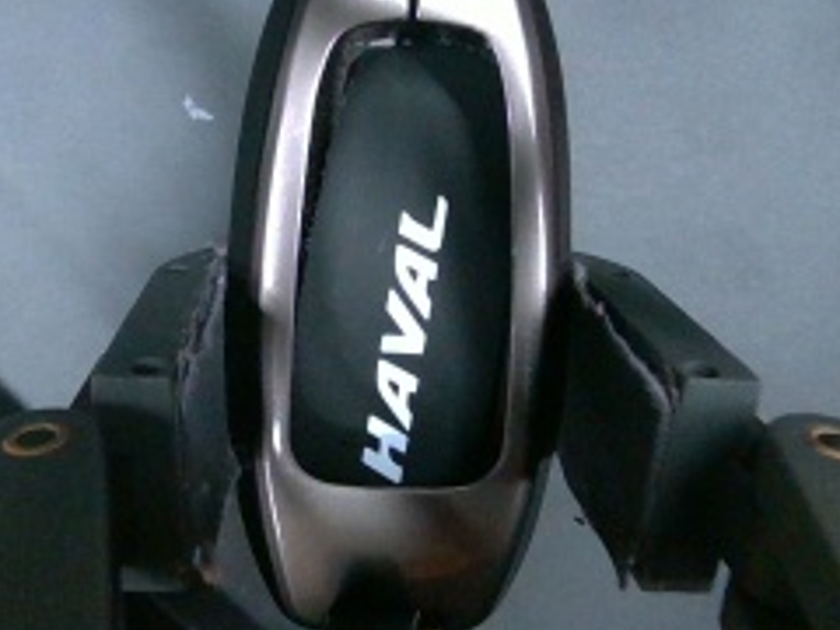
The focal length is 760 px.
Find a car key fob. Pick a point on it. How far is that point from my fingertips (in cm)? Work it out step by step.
Where the fingertips would meet: at (387, 327), depth ≈ 11.2 cm
Car key fob: at (397, 204), depth ≈ 8.2 cm
Forward = object depth - fingertip depth = 8.2 - 11.2 = -3.0 cm
Right of the fingertips ≈ -0.1 cm
Down from the fingertips ≈ -1.5 cm
Straight-line distance = sqrt(forward^2 + right^2 + down^2) = sqrt((-3.0)^2 + (-0.1)^2 + (-1.5)^2) = 3.4 cm
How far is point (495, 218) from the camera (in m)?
0.081
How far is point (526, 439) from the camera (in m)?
0.083
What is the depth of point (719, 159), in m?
0.120
